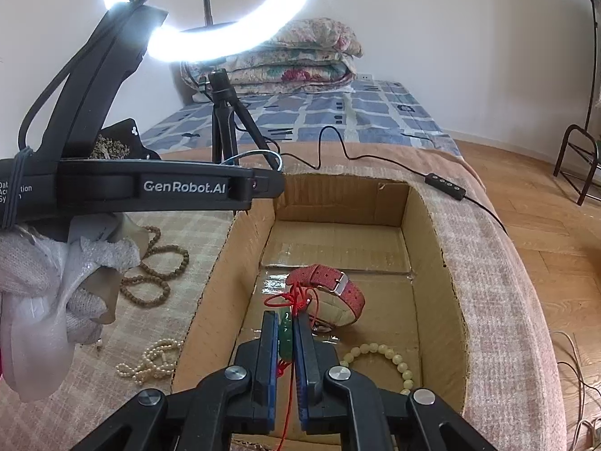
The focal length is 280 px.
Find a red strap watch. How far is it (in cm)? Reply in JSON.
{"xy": [329, 279], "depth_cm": 19.4}
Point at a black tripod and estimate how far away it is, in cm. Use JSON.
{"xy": [226, 102], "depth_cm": 32.2}
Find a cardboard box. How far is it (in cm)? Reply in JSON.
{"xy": [369, 228], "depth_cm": 31.2}
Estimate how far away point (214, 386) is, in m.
0.07
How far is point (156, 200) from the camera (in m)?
0.10
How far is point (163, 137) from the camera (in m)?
0.77
